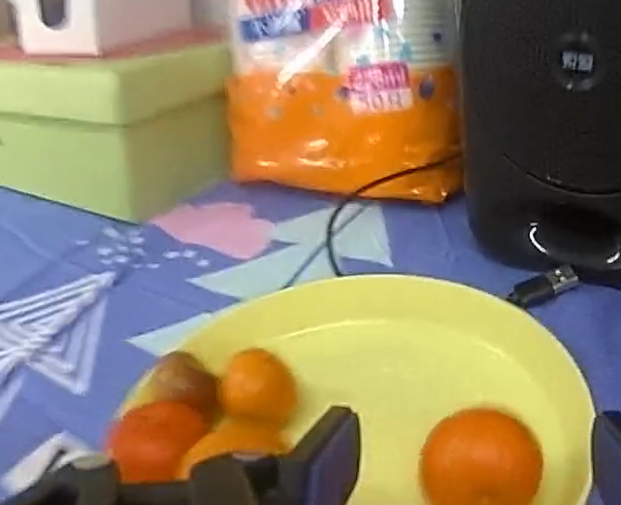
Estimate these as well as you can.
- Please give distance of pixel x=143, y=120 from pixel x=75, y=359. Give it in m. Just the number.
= 0.152
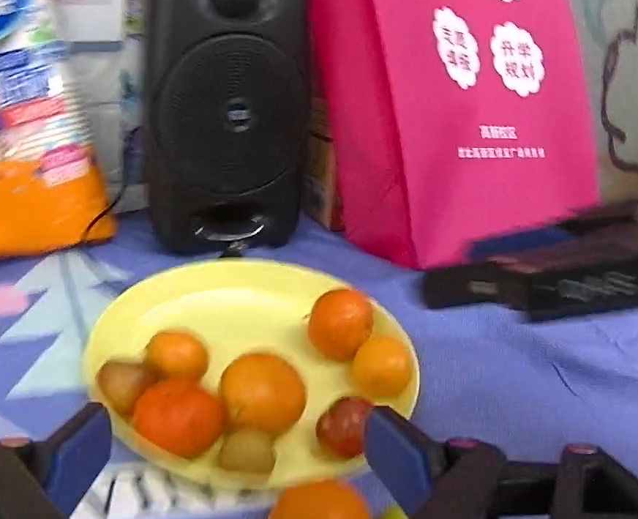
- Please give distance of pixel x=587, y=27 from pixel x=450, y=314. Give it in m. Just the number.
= 0.632
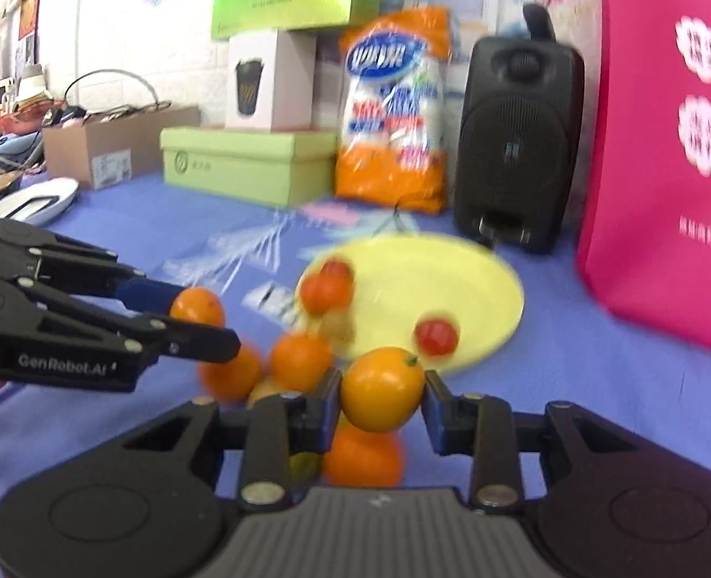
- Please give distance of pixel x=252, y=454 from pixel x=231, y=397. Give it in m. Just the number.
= 0.171
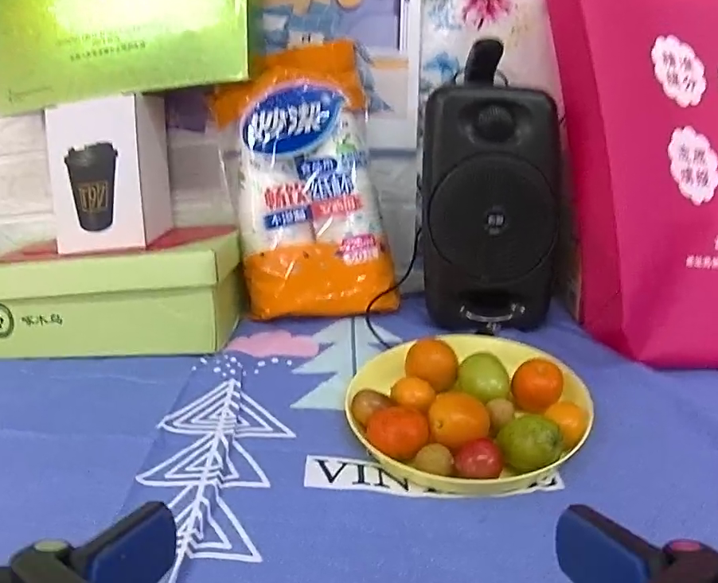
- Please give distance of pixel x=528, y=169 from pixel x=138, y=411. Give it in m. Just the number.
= 0.391
